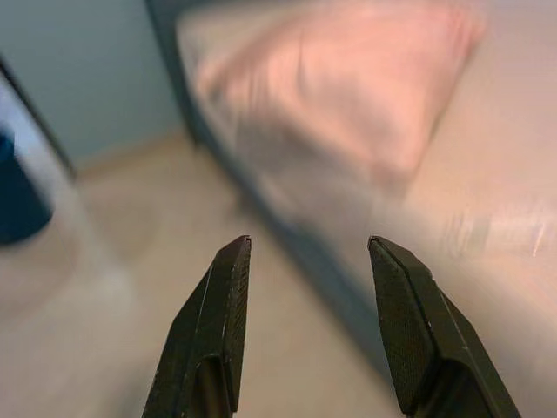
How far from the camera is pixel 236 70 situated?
1.850 ft

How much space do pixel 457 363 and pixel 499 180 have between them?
20.68 inches

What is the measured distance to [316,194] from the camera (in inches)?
22.88

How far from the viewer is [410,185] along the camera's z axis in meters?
0.472

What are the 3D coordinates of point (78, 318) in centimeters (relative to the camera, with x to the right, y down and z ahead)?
(-50.8, 28.2, 88.0)

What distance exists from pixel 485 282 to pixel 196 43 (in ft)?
2.702

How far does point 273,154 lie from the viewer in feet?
2.178

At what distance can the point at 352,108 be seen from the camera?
1.631ft

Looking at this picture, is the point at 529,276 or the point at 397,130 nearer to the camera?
the point at 529,276

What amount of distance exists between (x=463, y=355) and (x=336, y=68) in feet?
1.642

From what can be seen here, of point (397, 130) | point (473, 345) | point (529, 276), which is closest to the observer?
point (473, 345)

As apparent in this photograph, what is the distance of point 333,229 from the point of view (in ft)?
1.846

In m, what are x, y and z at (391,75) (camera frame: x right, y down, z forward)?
(0.155, -0.184, 0.500)

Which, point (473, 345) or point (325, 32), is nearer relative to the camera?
point (473, 345)

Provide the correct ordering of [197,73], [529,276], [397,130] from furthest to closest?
[197,73], [397,130], [529,276]

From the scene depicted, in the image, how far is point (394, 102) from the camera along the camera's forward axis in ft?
1.582

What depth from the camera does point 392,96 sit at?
486 millimetres

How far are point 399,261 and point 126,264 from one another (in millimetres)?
996

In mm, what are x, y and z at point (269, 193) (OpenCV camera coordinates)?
(-25, -24, 734)

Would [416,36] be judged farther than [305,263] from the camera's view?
No

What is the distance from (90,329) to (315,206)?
0.666 metres

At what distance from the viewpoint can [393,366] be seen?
0.086 meters

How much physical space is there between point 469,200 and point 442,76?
0.666 feet
